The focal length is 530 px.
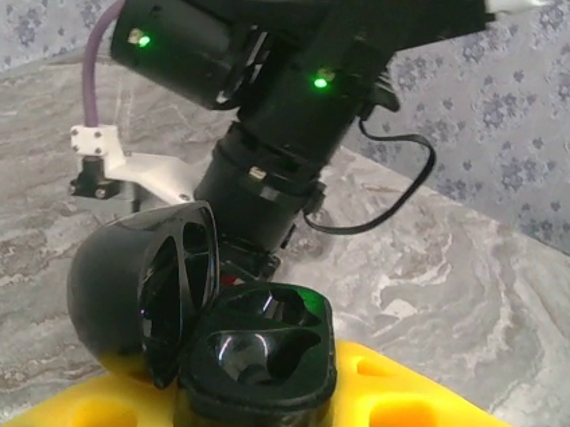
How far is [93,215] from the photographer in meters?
0.450

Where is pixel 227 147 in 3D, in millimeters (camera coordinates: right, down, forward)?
(-28, -32, 252)

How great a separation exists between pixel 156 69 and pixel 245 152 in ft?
0.185

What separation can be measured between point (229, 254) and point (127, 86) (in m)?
0.462

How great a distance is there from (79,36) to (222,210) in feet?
1.958

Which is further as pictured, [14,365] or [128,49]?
[14,365]

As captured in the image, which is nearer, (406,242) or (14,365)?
(14,365)

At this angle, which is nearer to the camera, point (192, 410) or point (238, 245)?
point (192, 410)

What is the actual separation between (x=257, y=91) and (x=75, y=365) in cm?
22.5

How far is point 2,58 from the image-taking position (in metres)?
0.613

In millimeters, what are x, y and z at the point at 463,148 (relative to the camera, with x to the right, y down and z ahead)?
(233, -87, 714)

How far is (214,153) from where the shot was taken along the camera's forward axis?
25.6 cm

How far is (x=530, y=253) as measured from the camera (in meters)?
0.616

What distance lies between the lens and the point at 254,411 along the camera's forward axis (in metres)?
0.065

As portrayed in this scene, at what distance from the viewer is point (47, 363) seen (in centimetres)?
33.7

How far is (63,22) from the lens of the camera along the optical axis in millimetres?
682

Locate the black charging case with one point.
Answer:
(258, 360)

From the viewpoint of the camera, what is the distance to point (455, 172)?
0.732m
